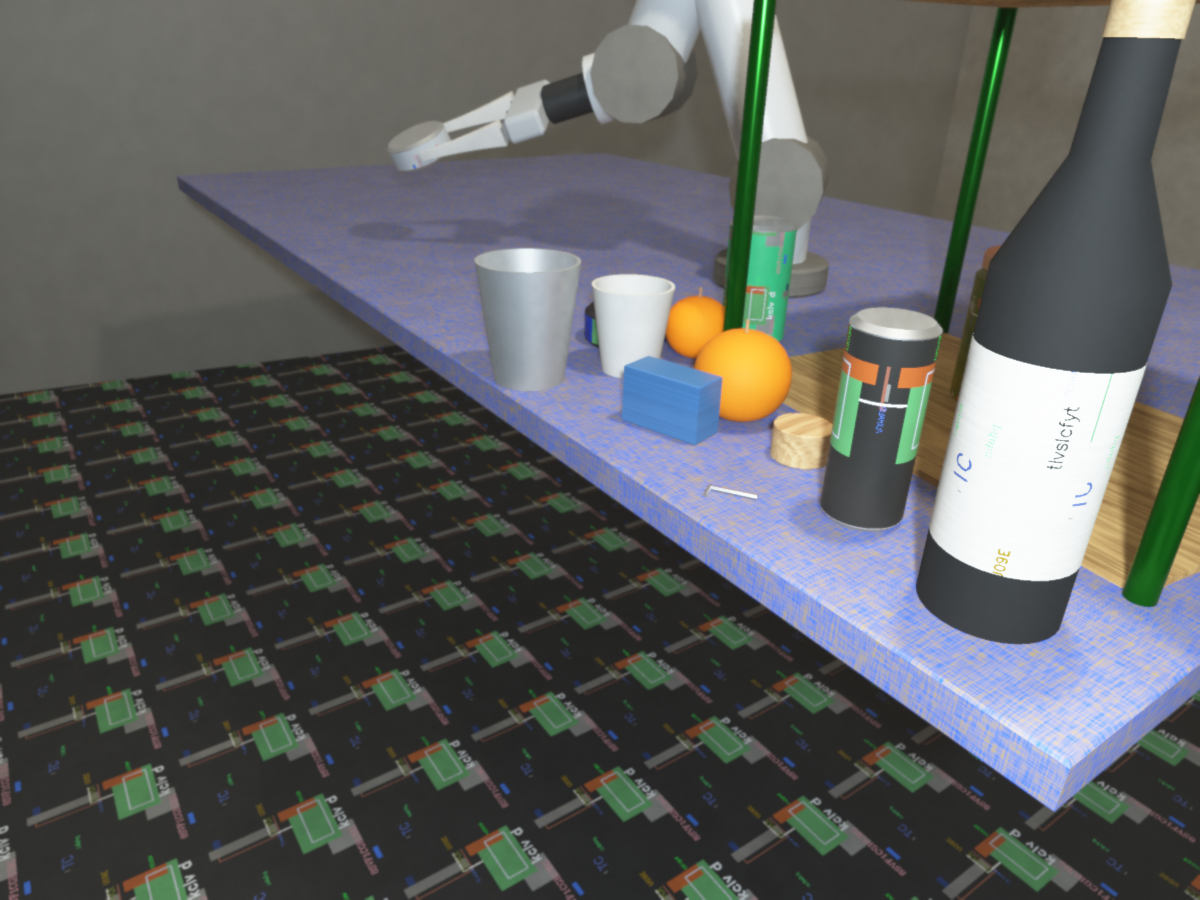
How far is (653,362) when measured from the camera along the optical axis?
0.67m

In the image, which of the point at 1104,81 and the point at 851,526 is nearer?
the point at 1104,81

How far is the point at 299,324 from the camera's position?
3.12 meters

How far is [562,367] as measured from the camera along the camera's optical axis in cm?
74.6

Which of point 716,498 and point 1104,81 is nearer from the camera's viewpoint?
point 1104,81

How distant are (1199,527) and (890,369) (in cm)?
24.6

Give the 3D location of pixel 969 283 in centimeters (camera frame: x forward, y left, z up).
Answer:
(112.7, -49.5, 22.3)

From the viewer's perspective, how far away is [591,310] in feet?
2.77

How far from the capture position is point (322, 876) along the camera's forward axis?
1218 mm

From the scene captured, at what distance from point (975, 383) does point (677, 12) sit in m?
0.75

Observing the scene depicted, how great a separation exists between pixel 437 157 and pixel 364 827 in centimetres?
99.7

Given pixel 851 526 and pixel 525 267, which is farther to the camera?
pixel 525 267

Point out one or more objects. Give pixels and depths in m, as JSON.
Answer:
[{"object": "hex key", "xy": [729, 492], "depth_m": 0.576}, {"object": "cylinder", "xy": [801, 440], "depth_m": 0.605}]

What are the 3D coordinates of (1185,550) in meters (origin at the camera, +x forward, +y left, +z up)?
(0.516, -0.359, -0.062)

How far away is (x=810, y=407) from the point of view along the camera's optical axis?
706 millimetres

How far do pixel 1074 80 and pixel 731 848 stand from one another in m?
3.65

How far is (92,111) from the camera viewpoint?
2.59 meters

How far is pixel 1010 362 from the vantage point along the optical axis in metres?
0.39
